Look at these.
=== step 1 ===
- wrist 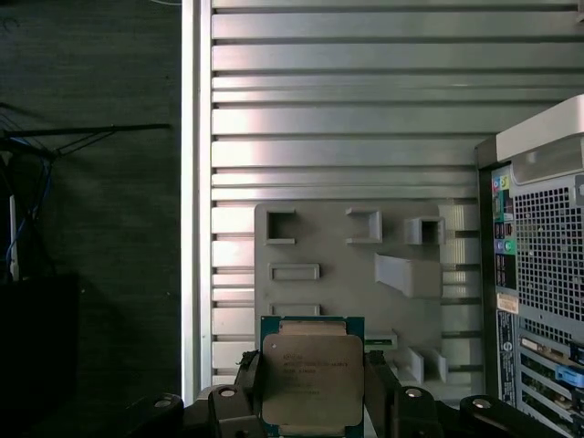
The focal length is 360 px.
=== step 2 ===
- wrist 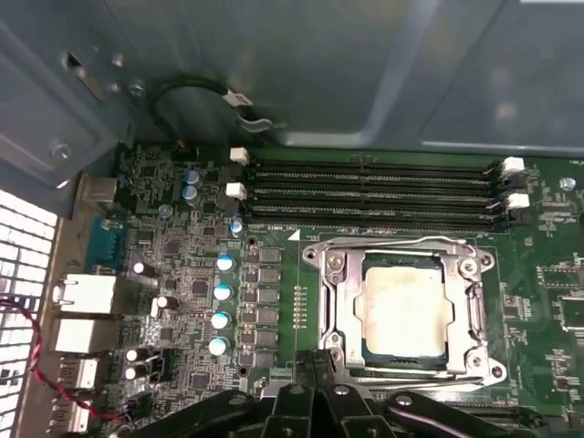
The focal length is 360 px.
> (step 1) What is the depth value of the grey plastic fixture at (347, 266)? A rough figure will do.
42cm
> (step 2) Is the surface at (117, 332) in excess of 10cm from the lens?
yes
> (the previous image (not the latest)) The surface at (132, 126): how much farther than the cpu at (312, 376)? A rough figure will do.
108cm
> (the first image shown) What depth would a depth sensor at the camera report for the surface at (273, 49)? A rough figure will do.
44cm
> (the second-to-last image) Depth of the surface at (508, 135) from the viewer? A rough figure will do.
36cm
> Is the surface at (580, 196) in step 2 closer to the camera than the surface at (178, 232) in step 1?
yes
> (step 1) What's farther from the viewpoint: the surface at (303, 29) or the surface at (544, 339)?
the surface at (303, 29)
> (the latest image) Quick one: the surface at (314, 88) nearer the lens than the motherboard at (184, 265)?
yes
